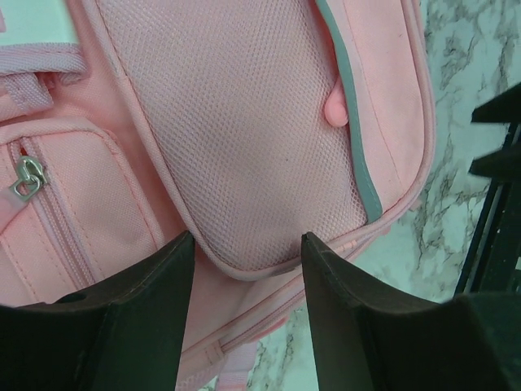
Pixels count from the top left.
Compared with the fingertips, the bag at (159, 118) sits off to the side by 3.5 cm to the left.
Depth-wise, along the approach, the bag at (159, 118) lies in front of the fingers by 2.7 cm.
